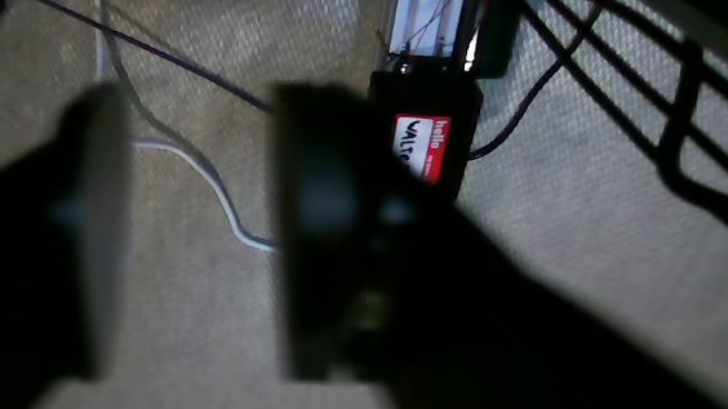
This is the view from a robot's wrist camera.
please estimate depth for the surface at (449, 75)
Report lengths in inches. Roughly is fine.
around 25 inches
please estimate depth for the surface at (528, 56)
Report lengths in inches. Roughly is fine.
around 28 inches
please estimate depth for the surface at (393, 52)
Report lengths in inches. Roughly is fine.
around 25 inches
